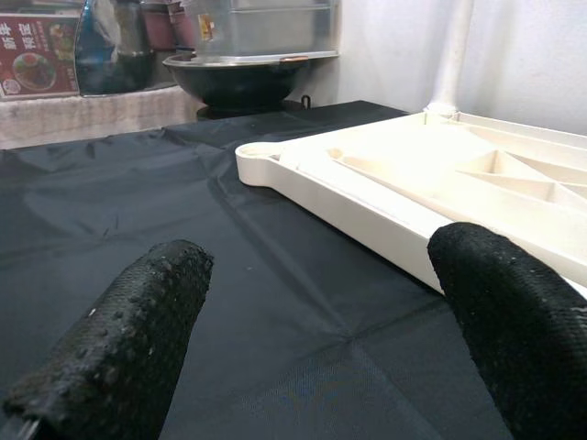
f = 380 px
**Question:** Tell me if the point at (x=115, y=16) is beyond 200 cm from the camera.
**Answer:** no

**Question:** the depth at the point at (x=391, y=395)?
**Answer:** 18.2 cm

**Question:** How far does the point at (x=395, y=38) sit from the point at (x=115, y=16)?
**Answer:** 71.4 cm

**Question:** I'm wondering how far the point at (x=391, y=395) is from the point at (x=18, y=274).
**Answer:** 27.0 cm

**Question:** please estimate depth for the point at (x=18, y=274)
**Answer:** 26.9 cm

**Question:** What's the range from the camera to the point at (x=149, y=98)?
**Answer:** 99.8 cm

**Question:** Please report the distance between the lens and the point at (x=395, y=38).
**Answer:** 70.6 cm

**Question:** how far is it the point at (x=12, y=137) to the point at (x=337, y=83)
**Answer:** 79.5 cm

